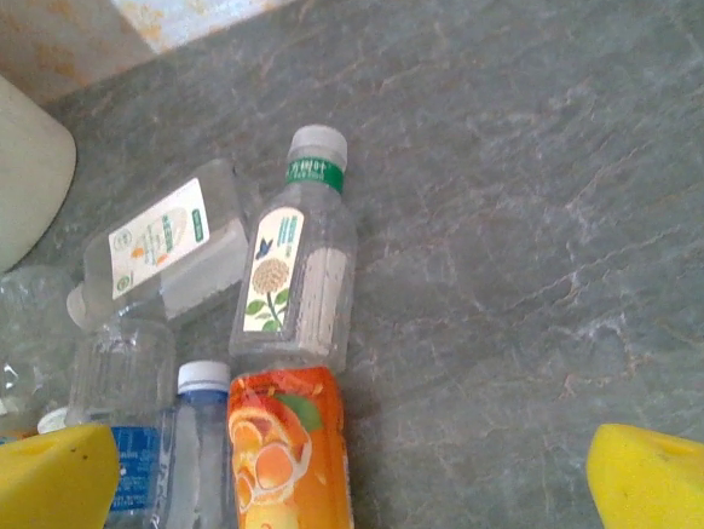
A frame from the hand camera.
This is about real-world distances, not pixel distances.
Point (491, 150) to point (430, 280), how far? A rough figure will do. 10 cm
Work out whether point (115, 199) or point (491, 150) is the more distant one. Point (115, 199)
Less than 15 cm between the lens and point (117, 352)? No
